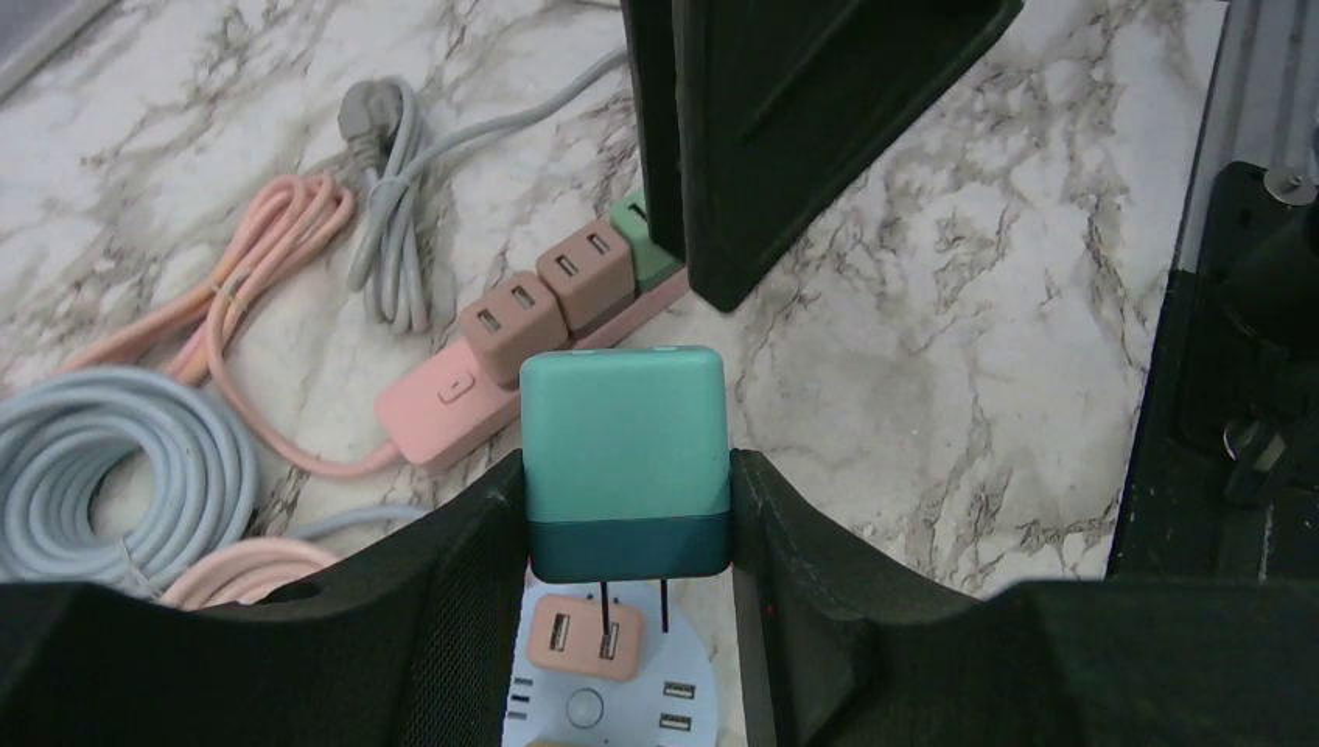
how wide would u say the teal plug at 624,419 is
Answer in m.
0.039
